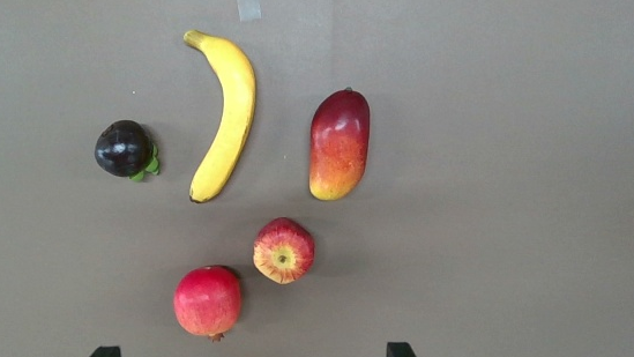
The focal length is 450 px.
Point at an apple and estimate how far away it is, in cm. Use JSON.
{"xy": [282, 250], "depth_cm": 48.3}
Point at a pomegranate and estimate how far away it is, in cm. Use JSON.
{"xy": [209, 300], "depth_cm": 49.2}
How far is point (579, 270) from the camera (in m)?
0.536
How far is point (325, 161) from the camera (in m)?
0.473
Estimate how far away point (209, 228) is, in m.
0.541
